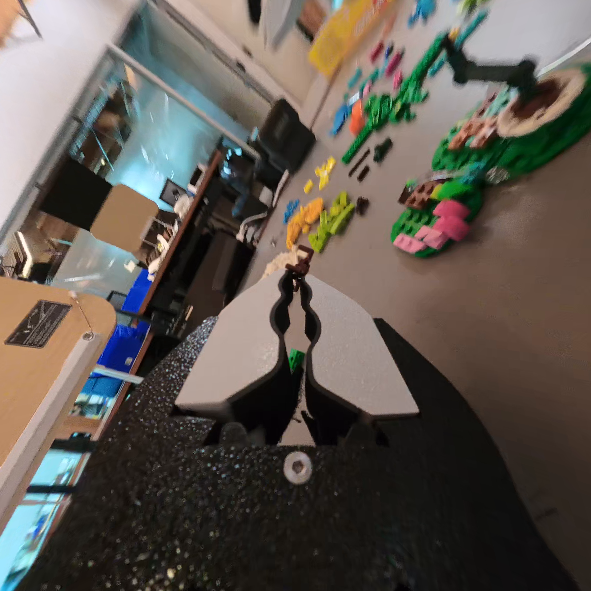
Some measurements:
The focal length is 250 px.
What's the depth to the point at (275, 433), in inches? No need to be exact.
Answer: 7 inches
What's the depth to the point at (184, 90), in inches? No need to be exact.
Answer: 158 inches
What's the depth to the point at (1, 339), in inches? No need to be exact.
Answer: 12 inches
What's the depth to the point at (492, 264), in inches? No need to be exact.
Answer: 5 inches
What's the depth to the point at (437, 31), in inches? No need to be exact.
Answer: 10 inches
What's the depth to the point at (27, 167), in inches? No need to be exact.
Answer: 108 inches
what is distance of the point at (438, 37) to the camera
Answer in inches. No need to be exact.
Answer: 9 inches
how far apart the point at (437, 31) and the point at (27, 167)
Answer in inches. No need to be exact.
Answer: 163 inches
